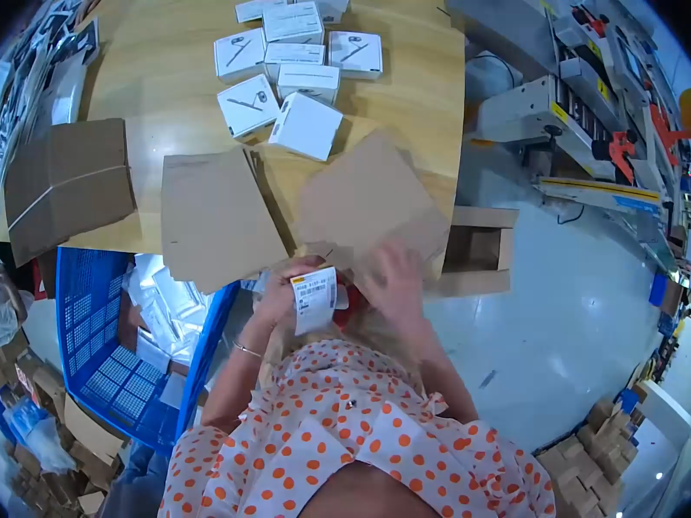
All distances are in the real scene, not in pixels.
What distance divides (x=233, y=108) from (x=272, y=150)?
0.374ft

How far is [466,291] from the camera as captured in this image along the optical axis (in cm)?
117.9

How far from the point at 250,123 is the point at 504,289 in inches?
54.26

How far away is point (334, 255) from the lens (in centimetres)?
49.3

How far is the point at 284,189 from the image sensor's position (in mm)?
475

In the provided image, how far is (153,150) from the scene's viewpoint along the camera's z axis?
42.7 cm

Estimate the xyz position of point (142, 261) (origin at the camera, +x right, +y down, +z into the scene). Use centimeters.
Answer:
(-95.3, -0.2, 99.5)

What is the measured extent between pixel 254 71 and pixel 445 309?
1197 millimetres

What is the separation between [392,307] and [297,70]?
0.412 meters

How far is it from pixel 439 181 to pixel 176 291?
3.646ft

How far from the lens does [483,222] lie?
1.108 metres

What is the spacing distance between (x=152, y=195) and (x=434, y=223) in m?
0.582

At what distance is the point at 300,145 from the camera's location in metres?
0.429

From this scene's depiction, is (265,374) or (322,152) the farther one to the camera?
(265,374)

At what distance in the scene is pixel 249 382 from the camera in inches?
14.68

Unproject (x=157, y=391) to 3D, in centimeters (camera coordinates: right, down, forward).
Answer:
(-103.9, 71.7, 106.6)

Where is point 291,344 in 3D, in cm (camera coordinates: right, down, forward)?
(-11.1, 17.4, 52.1)

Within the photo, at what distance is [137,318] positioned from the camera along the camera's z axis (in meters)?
1.091

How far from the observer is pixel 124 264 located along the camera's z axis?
1.020 m
